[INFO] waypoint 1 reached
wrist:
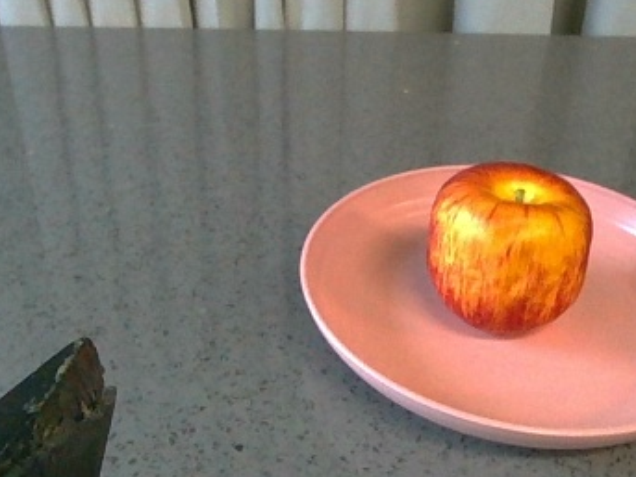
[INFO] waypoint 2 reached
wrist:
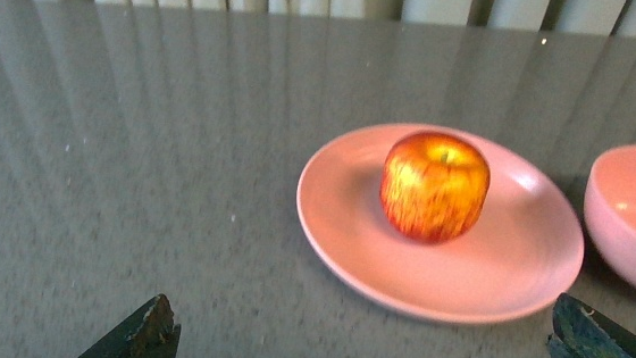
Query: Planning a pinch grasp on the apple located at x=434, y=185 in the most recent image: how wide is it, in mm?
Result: Just about 65 millimeters.
